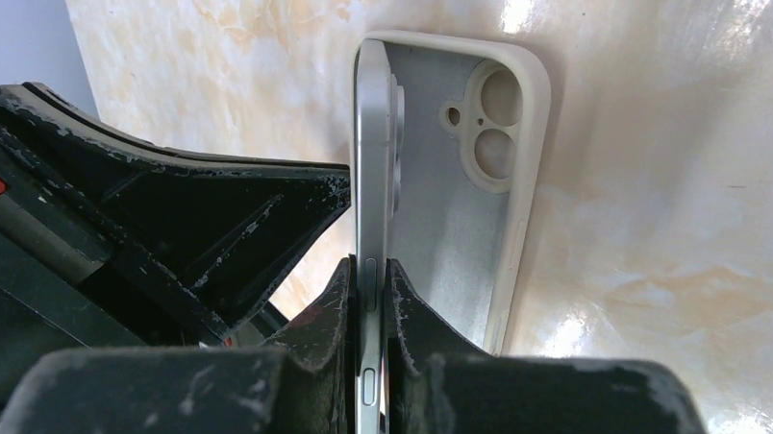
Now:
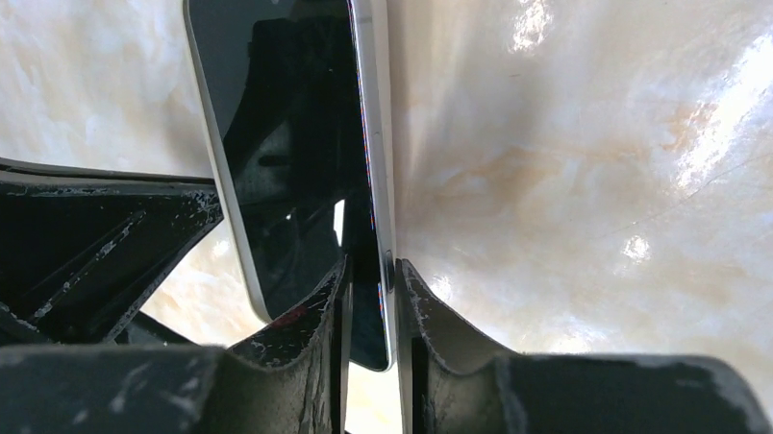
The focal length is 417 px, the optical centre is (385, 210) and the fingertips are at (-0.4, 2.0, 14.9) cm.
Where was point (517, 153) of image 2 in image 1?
[726, 274]
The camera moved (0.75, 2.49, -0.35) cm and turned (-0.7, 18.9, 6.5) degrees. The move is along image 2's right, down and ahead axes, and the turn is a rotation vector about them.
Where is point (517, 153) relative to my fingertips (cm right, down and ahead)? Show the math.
Match in image 1: (726, 274)
Lens distortion: small
With the camera's turn undone = (726, 274) rotated by (0.7, -18.9, -6.5) degrees = (543, 233)
Shift in y = 233 - 153 = 80 px
Pixels from centre = 233 - 210 = 23 px
Depth = (focal length · move down - pixels from centre · move ahead) / shift = (417 · 2.49 - 23 · (-0.35)) / 80 = (1038.33 - (-8.05)) / 80 = 1046.38 / 80 = 13.1 cm
Right of the camera = (x - centre x) · depth / focal length = (517 - 385) · 13.1 / 417 = 4.1 cm
Down from the camera = (y - centre y) · depth / focal length = (153 - 210) · 13.1 / 417 = -1.8 cm
Offset = (right, down, depth) - fingertips = (4.1, -1.8, 13.1) - (-0.4, 2.0, 14.9) = (4.5, -3.8, -1.8) cm
Is that point where the fingertips would close? no
